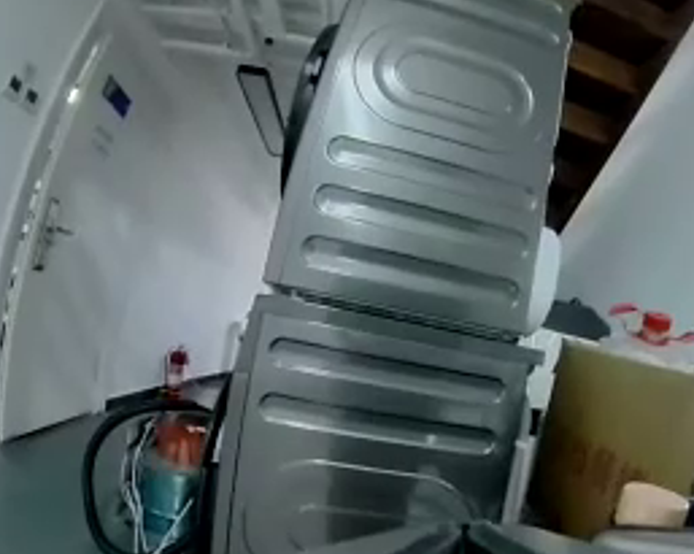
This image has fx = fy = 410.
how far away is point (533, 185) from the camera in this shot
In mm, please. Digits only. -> 711
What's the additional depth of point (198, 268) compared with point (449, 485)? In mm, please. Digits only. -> 3004
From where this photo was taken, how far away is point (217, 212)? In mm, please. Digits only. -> 3760
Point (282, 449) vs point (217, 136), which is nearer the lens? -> point (282, 449)
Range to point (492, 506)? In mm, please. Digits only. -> 638
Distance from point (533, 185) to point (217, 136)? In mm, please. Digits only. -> 3205
